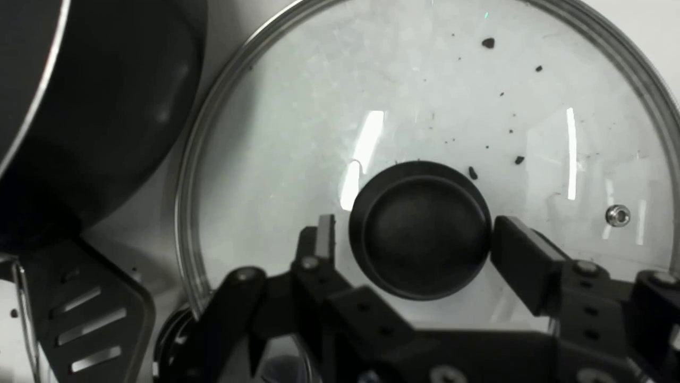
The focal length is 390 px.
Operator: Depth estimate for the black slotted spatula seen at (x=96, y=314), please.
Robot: The camera is 0.212 meters from the black slotted spatula seen at (x=96, y=314).
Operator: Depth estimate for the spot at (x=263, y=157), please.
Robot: The camera is 0.213 meters from the spot at (x=263, y=157).
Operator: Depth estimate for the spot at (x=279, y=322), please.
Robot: The camera is 0.116 meters from the spot at (x=279, y=322).
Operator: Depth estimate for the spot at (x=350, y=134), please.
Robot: The camera is 0.204 meters from the spot at (x=350, y=134).
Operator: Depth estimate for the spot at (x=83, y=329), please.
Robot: The camera is 0.215 meters from the spot at (x=83, y=329).
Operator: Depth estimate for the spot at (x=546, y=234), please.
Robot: The camera is 0.190 meters from the spot at (x=546, y=234).
